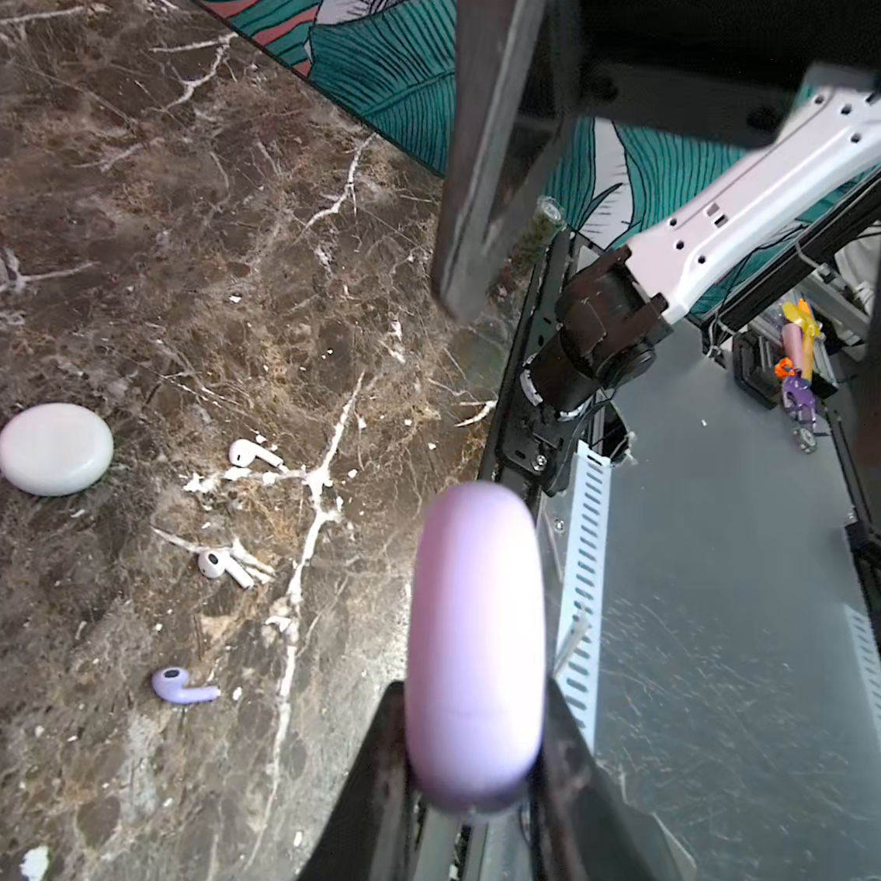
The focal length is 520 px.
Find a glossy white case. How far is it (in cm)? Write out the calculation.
Location: (57, 449)
Edge pixels: (54, 403), (54, 497)
Apparent size = 497 - 403 = 94 px
Actual size ≈ 4.9 cm
Distance from the camera = focal length × actual size / apparent size = 520 × 4.9 / 94 = 27.1 cm
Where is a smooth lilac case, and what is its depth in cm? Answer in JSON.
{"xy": [475, 643], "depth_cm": 7.4}
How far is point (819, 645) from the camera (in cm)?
54.1
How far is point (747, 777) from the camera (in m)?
0.41
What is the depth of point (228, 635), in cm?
29.1
